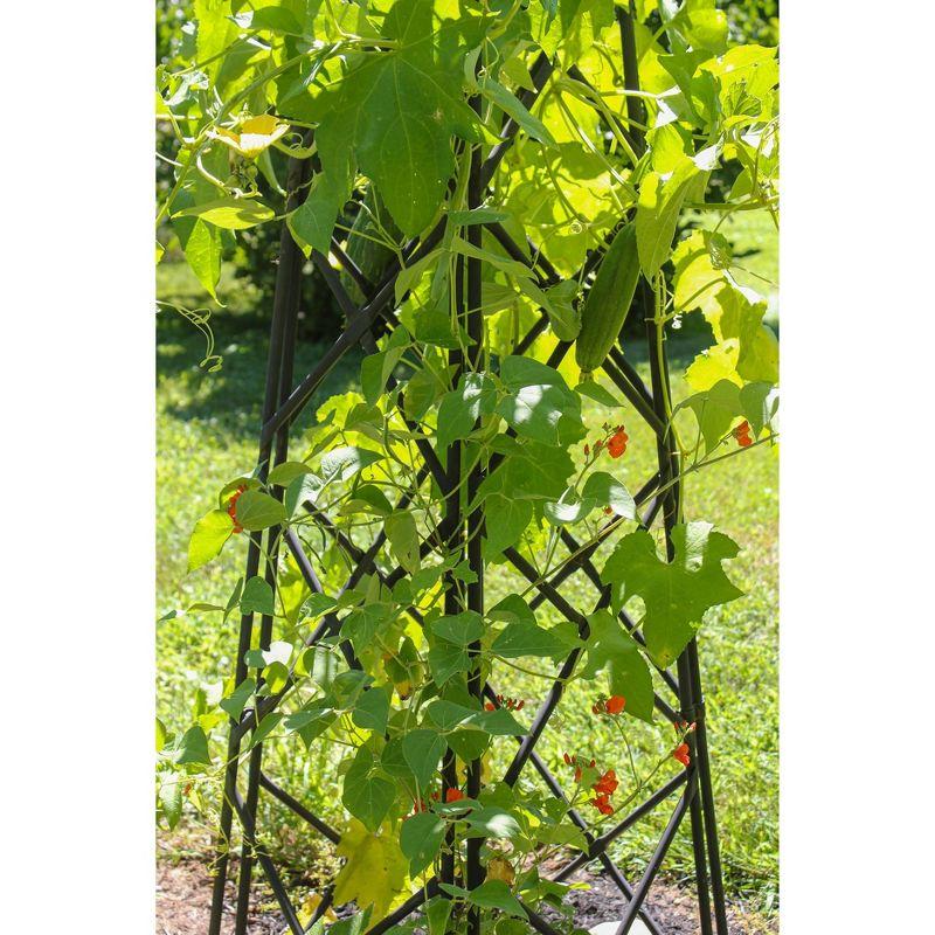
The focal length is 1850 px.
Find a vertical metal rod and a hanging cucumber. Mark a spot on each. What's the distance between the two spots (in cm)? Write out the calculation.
Vertical metal rod: pixel (458, 547), depth ≈ 193.6 cm
Hanging cucumber: pixel (608, 302), depth ≈ 196.9 cm
Difference in the image plane ≈ 30.5 cm
Depth difference = 196.9 - 193.6 = 3.3 cm
Distance = sqrt(difference in the image plane^2 + depth difference^2) = sqrt(30.5^2 + 3.3^2) = 30.7 cm
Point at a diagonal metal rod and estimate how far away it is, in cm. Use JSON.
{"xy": [622, 826], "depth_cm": 211.5}
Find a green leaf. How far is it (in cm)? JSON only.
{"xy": [672, 582], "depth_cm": 193.7}
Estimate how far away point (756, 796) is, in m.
3.23
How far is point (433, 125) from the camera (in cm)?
171.7
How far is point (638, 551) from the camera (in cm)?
195.4
